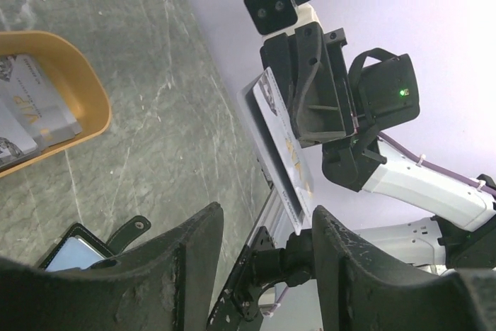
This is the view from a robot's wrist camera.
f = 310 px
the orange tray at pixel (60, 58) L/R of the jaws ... left
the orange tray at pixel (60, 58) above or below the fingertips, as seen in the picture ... above
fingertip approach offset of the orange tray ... 8 inches
